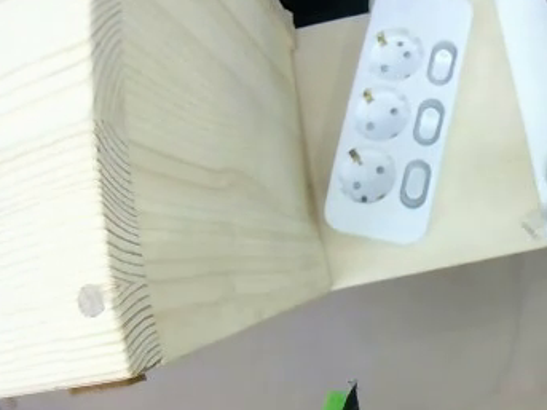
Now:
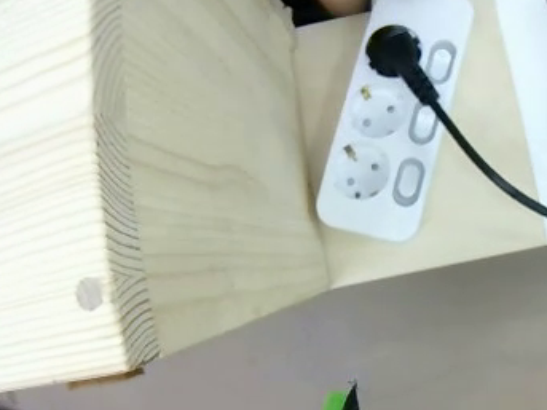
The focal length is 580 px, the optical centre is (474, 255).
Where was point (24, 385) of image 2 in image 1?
[26, 391]
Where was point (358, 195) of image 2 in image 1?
[364, 199]
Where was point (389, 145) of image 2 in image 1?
[394, 148]
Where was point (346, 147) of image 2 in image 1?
[351, 151]
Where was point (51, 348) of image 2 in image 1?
[53, 355]
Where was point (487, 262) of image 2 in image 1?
[487, 263]
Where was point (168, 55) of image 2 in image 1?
[168, 58]
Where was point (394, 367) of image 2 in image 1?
[395, 369]
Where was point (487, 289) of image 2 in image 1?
[487, 291]
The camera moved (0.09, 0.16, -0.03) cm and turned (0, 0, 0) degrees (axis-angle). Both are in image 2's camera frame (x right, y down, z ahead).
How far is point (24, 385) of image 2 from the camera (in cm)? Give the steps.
In image 1: (26, 391)
Lens distortion: too large to triangulate
Depth ≈ 11.5 cm
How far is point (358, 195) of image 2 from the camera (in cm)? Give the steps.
In image 1: (364, 199)
Lens distortion: small
Without the rotation = (364, 199) rotated by (0, 0, 0) degrees = (364, 199)
Disparity in x = 364 - 358 = 6 px, too small to triangulate
Depth ≈ 37.0 cm
